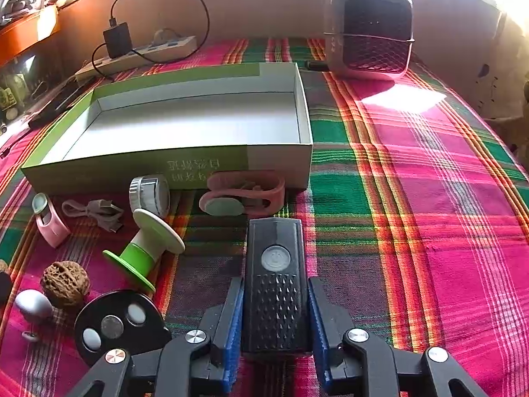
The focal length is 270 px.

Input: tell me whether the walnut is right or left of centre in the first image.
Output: Left.
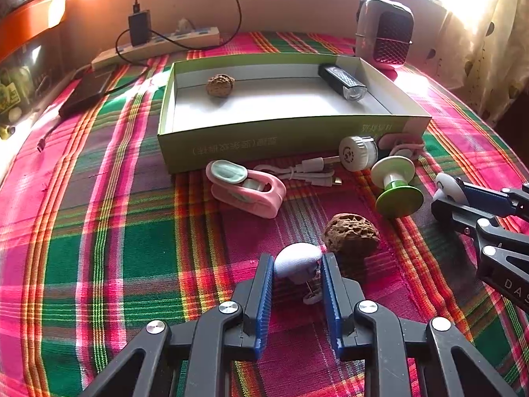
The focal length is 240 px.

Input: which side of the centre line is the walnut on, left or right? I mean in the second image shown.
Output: Right.
